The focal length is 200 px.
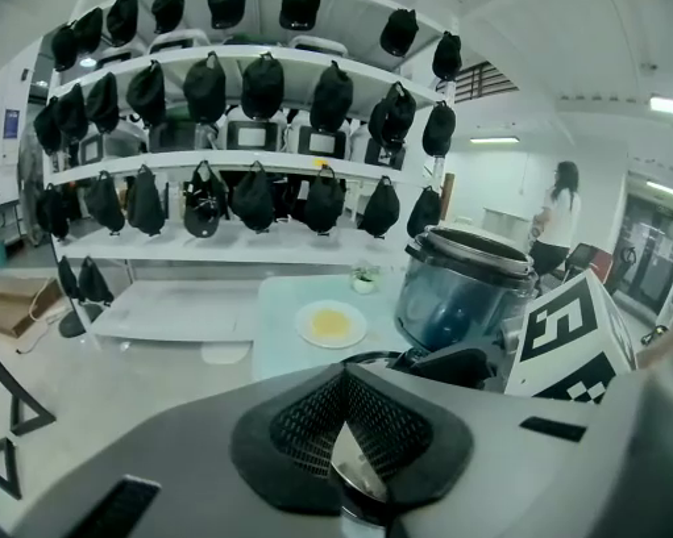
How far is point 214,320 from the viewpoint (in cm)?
102.5

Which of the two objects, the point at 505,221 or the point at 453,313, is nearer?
the point at 453,313

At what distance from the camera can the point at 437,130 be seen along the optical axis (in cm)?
71.0

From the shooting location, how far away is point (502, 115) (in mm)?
2509

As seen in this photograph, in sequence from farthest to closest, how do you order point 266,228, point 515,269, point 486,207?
point 486,207
point 266,228
point 515,269

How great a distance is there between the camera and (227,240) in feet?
2.92

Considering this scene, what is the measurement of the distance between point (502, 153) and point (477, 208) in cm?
134.8

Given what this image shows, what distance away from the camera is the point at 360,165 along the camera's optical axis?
0.76 m

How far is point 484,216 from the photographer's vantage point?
353.6cm

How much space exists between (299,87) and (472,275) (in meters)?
1.14

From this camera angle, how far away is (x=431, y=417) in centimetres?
5.2

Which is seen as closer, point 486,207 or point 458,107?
point 458,107

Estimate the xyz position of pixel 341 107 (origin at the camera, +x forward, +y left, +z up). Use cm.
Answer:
(59.1, -1.6, 57.6)

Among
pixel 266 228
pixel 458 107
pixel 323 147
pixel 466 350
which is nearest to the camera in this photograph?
pixel 466 350

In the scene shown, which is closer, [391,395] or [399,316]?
[391,395]

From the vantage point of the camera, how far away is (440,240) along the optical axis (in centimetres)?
30.9

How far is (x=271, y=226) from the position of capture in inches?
46.38

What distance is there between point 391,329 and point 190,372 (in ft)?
3.60

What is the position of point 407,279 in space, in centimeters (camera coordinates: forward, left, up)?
(39.7, -14.7, -2.2)

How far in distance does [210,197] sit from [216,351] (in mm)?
867

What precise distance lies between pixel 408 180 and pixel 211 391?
1398mm

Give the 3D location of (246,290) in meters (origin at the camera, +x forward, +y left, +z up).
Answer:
(1.342, 0.632, -0.150)

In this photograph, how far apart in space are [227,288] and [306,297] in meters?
1.08
